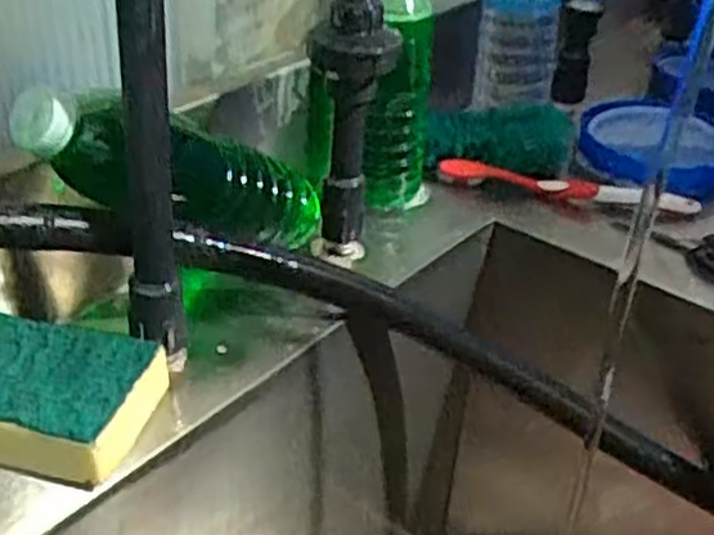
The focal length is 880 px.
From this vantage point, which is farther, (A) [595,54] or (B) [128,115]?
(A) [595,54]

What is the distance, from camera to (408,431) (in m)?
0.679

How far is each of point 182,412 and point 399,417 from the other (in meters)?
0.239

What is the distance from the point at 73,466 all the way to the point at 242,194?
0.603ft

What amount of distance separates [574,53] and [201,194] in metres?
0.410

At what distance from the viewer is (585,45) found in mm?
756

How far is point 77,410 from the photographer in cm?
39.6

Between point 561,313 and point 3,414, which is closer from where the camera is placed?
point 3,414

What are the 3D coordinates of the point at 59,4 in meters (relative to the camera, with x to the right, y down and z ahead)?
(-0.157, -0.139, 0.465)

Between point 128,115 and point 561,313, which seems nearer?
point 128,115

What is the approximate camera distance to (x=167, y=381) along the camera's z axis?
0.450 metres

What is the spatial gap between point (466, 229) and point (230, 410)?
234 mm

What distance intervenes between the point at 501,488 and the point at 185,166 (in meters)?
0.540

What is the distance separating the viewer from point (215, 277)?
47.8 centimetres

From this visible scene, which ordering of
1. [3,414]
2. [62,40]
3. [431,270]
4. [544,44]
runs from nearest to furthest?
[3,414] → [62,40] → [431,270] → [544,44]

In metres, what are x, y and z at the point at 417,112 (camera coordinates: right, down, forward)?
(0.041, -0.106, 0.603)

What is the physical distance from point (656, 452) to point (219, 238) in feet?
1.039

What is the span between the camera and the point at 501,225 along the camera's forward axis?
62.0 centimetres

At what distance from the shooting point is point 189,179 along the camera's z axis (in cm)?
46.8

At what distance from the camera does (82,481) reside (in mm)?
395

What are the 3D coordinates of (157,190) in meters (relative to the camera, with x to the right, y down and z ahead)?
(-0.101, -0.039, 0.445)

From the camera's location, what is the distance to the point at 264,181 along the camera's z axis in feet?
1.709

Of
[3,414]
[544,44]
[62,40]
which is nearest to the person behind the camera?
[3,414]
